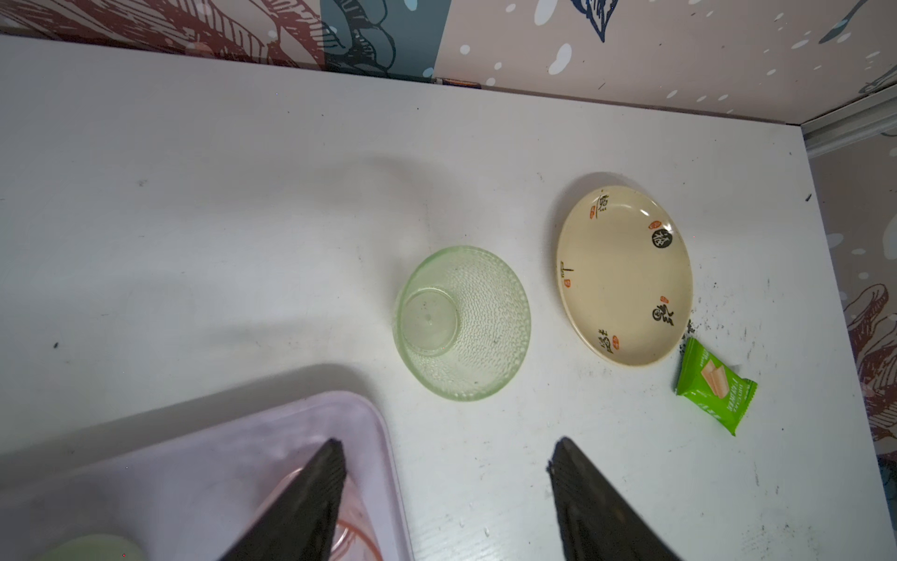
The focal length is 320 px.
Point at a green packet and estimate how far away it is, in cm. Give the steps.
Position in the image: (721, 392)
Opposite edges: (682, 363), (746, 410)
Size in pixels = √((746 - 682)² + (410 - 363)²) = 79 px
True size ≈ 7.5 cm
Distance = focal length · true size / size in pixels = 320 · 7.5 / 79 = 30.4 cm
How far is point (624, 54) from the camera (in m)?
0.288
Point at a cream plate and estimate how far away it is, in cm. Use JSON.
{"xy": [624, 265], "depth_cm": 29.5}
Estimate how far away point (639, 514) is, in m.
0.271
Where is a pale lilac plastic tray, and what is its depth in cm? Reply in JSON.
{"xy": [175, 495], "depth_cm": 17.5}
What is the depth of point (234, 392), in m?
0.192
